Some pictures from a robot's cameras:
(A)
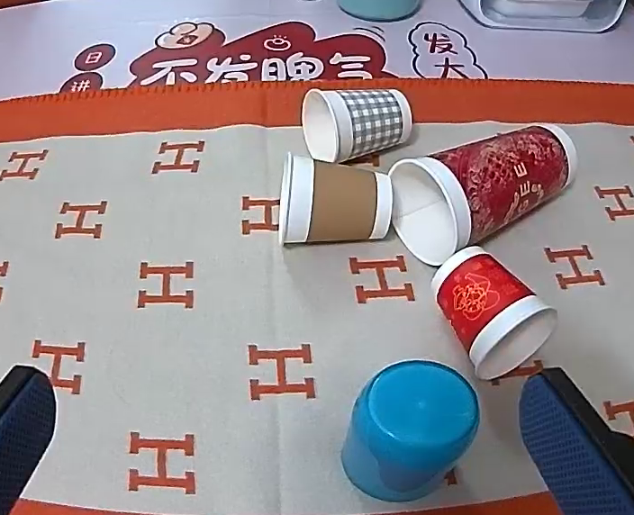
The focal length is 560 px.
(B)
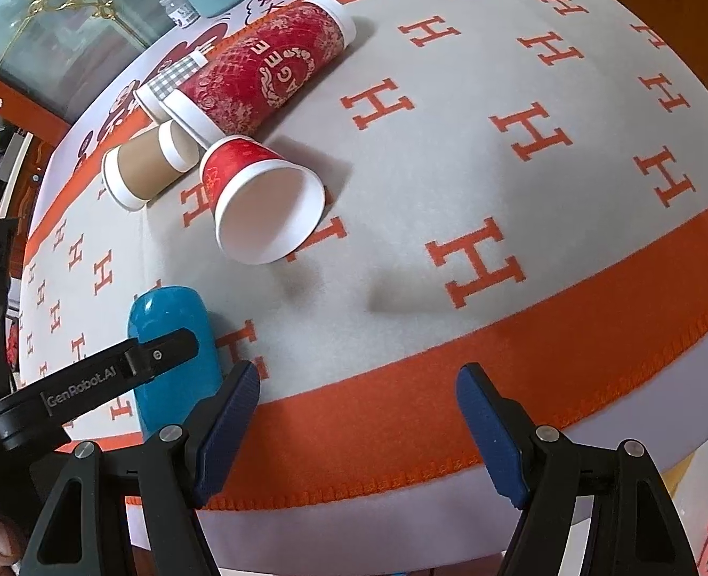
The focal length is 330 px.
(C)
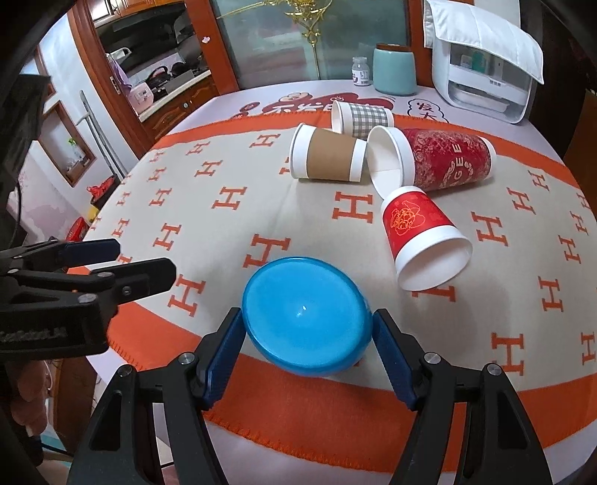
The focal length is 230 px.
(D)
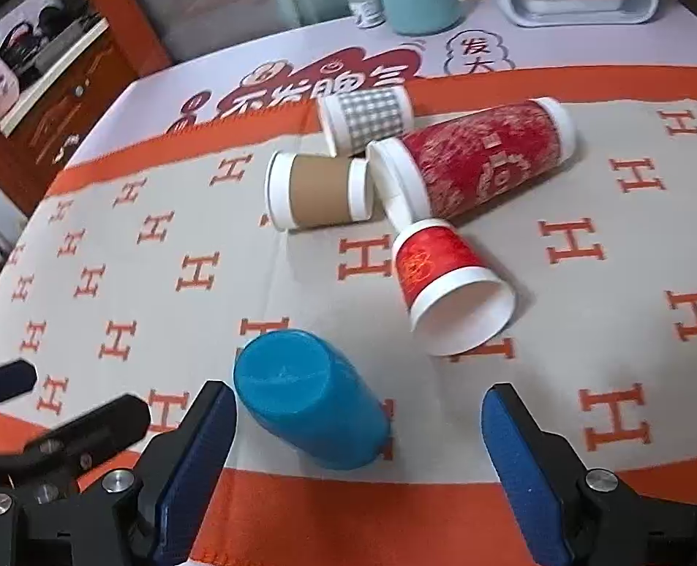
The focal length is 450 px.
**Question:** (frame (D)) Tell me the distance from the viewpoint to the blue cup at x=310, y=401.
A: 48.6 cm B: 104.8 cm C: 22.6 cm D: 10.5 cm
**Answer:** C

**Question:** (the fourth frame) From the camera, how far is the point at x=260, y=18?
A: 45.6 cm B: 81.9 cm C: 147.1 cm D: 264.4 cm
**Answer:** B

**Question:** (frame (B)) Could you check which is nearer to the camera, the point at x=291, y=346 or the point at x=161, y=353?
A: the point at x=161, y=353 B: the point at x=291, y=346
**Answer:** A

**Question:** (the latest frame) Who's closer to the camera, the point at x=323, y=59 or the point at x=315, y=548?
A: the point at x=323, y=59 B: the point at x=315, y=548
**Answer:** B

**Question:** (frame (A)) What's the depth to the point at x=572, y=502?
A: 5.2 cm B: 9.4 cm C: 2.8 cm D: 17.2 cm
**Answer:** B

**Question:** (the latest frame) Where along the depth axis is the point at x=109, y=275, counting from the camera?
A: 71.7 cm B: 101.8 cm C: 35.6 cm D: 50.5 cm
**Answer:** D

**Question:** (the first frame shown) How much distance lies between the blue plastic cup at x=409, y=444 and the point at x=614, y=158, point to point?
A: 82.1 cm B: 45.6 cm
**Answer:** B

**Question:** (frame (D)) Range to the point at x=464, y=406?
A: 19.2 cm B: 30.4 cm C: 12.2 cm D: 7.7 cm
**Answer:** B

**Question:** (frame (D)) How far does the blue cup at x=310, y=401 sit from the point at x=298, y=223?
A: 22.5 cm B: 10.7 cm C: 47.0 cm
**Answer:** A

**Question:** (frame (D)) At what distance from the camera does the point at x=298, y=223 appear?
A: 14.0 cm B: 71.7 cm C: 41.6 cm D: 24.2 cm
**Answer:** C

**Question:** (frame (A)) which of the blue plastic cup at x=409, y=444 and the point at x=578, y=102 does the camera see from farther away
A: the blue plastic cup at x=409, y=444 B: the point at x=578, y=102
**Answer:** B

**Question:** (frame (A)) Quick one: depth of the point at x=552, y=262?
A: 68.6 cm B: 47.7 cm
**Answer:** B

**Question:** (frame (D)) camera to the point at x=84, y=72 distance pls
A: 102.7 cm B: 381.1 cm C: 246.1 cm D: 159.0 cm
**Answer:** D

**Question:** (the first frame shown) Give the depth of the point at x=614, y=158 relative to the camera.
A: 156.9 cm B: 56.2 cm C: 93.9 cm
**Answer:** B

